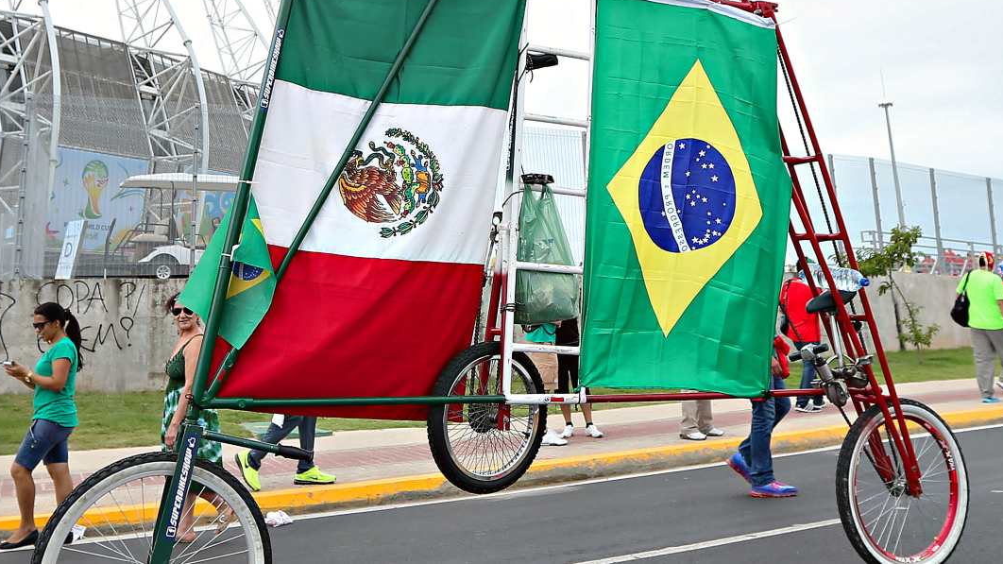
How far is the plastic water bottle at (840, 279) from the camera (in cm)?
543.4
